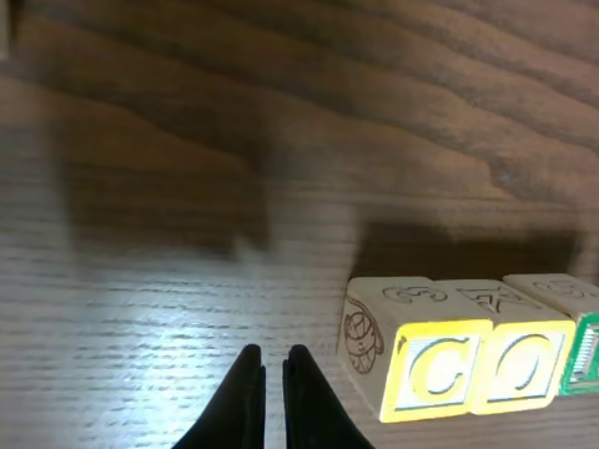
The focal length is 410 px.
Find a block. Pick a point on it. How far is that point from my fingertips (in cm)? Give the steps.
Where the fingertips would meet: at (267, 368), depth ≈ 9.5 cm
Block: at (527, 343), depth ≈ 11.3 cm
Ahead = object depth − fingertip depth = 11.3 − 9.5 = 1.8 cm
Right of the fingertips ≈ 7.3 cm
Down from the fingertips ≈ 0.0 cm
Straight-line distance = √(ahead² + right² + down²) = √(1.8² + 7.3² + 0.0²) = 7.5 cm
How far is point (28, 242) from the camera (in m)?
0.102
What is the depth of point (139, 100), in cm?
10.0
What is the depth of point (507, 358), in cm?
11.3
